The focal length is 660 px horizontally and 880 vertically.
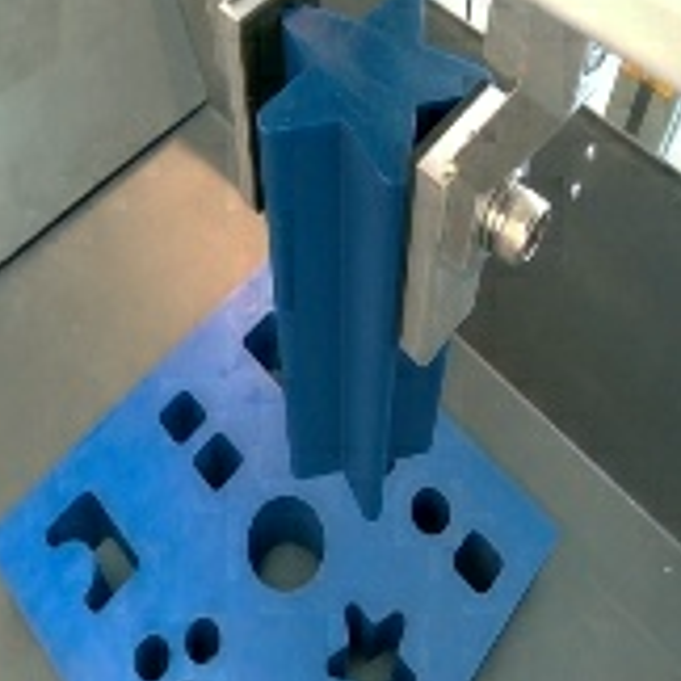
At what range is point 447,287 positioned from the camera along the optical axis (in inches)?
4.67

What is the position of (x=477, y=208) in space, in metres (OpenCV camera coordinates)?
(0.021, -0.016, 0.105)

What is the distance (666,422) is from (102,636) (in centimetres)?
32.8

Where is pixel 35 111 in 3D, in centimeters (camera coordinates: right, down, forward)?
(-24.0, -13.5, 51.0)

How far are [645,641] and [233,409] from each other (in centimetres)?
26.7

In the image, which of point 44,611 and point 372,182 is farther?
point 44,611

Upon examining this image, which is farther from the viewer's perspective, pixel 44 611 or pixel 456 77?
pixel 44 611

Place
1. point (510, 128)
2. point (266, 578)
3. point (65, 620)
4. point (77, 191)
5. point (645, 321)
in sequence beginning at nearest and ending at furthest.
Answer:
point (510, 128), point (65, 620), point (645, 321), point (266, 578), point (77, 191)

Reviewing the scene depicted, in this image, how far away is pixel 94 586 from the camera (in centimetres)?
34.4

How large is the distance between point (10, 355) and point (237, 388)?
0.188 metres

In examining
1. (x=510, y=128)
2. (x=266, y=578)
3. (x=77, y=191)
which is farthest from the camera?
(x=77, y=191)

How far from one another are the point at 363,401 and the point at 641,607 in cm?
32.8

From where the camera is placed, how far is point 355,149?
0.113 meters

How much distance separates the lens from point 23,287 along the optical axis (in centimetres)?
49.4

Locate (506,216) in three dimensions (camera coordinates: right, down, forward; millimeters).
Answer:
(26, -14, 104)

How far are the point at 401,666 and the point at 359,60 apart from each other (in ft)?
0.885

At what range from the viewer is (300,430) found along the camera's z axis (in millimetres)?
165

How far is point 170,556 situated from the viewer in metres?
0.349

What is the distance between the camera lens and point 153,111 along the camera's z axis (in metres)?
0.568

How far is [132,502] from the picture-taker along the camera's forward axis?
36.3 centimetres

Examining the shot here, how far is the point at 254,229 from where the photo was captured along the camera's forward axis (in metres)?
0.531

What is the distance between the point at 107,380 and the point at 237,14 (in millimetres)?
371

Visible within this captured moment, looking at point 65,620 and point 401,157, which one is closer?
point 401,157
